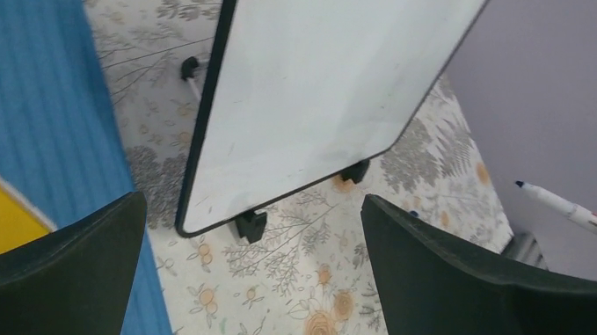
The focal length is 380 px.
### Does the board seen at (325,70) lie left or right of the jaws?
Right

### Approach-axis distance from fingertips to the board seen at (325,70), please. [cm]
11.9 cm

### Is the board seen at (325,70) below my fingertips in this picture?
No

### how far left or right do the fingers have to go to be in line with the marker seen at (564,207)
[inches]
Right by 6.9 in

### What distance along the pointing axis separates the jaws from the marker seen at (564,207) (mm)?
32 mm

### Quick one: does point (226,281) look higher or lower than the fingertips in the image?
Lower

